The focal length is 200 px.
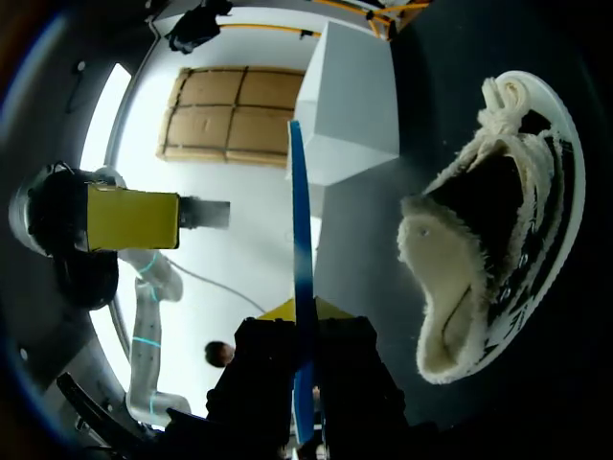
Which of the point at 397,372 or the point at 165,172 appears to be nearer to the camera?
the point at 397,372

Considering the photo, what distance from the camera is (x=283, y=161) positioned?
1.320 meters

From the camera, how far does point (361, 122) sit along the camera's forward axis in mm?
269

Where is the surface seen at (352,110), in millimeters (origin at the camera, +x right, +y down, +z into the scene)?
(69, -175, 265)

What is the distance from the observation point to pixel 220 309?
4.674ft

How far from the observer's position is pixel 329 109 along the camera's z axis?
0.843 feet

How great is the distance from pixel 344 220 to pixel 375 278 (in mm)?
198

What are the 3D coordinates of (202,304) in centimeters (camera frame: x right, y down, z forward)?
(-83.7, 61.7, 139.3)

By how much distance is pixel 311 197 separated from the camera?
149.4 centimetres

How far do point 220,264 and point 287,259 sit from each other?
519 mm

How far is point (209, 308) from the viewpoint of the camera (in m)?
1.407

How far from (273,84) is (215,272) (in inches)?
58.43

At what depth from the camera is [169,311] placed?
1334 millimetres

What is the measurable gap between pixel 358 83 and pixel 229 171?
1.288 m

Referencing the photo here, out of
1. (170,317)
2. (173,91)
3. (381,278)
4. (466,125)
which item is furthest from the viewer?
(170,317)

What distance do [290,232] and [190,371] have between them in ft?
5.794

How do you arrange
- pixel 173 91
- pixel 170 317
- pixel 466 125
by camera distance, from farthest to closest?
pixel 170 317, pixel 173 91, pixel 466 125

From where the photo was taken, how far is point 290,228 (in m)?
1.501

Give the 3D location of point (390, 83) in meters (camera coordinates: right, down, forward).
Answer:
(0.149, -0.257, 0.276)

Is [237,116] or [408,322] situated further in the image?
[237,116]

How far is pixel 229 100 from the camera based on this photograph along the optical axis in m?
1.190

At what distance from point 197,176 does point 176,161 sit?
233mm
